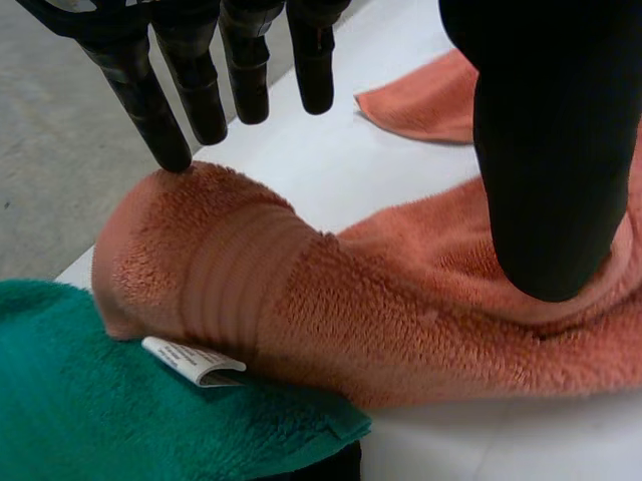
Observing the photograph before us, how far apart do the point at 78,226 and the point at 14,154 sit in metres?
0.109

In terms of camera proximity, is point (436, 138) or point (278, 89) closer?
point (436, 138)

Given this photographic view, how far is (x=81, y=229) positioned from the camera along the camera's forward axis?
1.715 ft

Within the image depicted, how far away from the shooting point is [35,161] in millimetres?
479

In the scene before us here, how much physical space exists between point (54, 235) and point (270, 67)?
0.427 metres

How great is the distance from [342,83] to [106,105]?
317 mm

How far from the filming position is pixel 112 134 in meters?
0.531

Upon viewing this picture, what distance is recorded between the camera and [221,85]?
623mm

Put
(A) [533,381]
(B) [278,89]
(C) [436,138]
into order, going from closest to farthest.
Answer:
(A) [533,381] < (C) [436,138] < (B) [278,89]

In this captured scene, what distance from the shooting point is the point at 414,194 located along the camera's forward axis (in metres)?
0.326

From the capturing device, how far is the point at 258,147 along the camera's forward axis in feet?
1.705

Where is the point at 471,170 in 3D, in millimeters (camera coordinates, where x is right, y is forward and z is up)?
(120, 315, 59)

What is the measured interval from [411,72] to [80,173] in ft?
1.427

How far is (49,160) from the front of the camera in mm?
488

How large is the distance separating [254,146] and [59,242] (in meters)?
0.281

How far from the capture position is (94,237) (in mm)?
533

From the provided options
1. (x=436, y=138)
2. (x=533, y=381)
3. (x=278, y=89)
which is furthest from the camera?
(x=278, y=89)

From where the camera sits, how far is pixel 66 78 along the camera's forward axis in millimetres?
486

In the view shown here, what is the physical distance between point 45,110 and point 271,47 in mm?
363

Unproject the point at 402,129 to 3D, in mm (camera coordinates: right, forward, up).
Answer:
(81, 393, 114)

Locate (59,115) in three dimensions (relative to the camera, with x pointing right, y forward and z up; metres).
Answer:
(-0.328, 0.488, 0.161)

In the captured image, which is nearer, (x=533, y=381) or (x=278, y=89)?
(x=533, y=381)

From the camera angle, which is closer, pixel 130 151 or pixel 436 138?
pixel 436 138
